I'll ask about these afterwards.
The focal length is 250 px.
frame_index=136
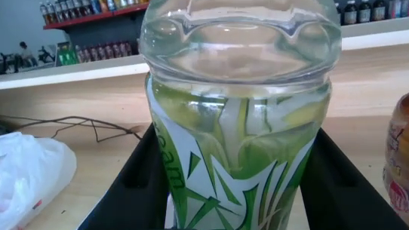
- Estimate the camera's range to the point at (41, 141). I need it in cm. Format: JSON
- {"value_cm": 48}
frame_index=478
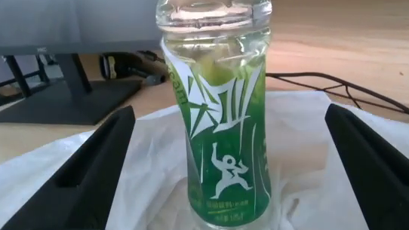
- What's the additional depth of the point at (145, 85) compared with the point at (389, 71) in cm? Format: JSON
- {"value_cm": 20}
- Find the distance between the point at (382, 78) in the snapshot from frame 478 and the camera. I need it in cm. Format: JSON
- {"value_cm": 35}
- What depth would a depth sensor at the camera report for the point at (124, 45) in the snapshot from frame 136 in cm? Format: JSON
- {"value_cm": 206}
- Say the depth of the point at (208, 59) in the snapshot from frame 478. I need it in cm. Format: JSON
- {"value_cm": 12}
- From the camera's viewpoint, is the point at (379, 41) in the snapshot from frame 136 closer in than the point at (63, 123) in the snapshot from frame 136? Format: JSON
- {"value": true}
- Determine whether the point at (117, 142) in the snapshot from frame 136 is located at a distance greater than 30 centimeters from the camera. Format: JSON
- {"value": true}
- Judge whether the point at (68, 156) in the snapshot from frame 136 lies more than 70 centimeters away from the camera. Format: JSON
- {"value": false}
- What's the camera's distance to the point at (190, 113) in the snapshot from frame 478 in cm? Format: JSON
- {"value_cm": 14}
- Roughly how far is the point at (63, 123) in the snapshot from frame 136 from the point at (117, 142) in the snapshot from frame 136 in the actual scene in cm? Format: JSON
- {"value_cm": 28}
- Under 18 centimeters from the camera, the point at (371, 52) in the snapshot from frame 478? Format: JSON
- {"value": false}
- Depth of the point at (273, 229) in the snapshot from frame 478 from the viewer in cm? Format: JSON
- {"value_cm": 18}
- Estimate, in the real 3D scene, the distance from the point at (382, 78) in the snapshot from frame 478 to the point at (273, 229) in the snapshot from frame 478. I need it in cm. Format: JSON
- {"value_cm": 30}
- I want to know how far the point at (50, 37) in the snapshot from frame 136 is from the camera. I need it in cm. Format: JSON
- {"value_cm": 264}
